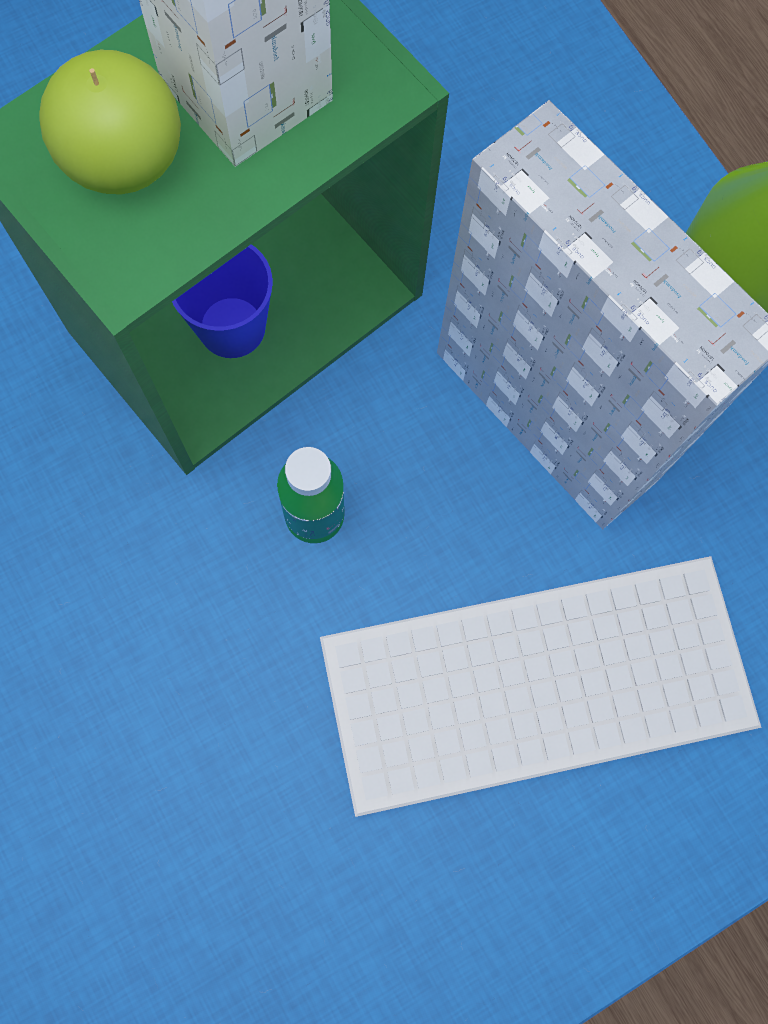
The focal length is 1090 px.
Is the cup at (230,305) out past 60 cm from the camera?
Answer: yes
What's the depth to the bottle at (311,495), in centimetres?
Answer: approx. 72.8 cm
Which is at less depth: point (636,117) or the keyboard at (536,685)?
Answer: the keyboard at (536,685)
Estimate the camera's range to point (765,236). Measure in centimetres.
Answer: approx. 61.3 cm
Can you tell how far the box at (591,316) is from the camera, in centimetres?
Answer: approx. 61.9 cm
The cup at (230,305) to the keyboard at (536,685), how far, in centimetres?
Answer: approx. 37.9 cm
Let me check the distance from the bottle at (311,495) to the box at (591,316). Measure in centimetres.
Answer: approx. 22.3 cm
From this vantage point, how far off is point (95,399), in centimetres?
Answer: approx. 85.4 cm
